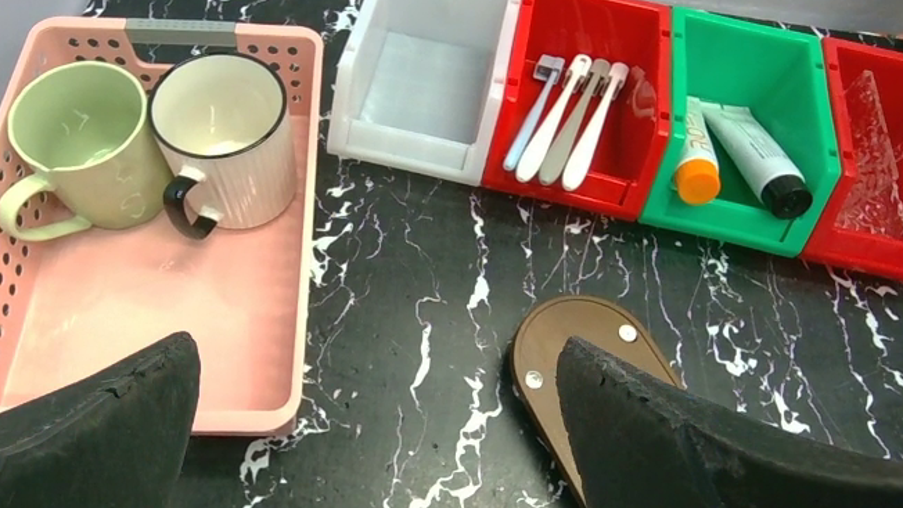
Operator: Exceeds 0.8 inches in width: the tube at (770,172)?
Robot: yes
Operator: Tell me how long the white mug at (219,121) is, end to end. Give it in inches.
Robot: The length of the white mug at (219,121) is about 4.7 inches.
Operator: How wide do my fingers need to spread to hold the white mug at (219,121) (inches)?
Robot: In reality, the white mug at (219,121) is 3.1 inches wide.
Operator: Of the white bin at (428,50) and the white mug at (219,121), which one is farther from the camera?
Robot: Between the white mug at (219,121) and the white bin at (428,50), the more distant from the lens is the white bin.
